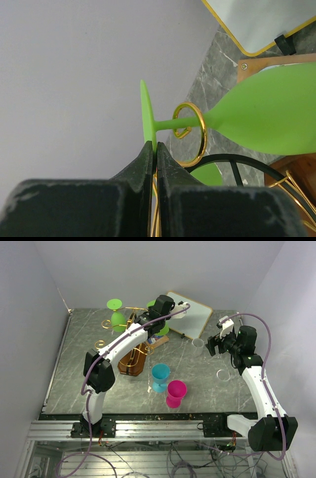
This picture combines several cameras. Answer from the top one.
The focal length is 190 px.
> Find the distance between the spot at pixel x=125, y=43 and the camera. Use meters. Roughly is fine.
0.38 meters.
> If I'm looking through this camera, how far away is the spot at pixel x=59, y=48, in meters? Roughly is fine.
0.34 meters.
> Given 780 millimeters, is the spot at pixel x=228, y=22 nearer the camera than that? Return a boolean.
True
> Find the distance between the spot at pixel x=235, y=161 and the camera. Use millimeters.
294 millimeters.
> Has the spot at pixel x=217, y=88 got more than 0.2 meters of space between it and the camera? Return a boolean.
True
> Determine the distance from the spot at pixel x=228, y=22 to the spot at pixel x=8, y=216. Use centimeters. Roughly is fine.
38 centimeters.
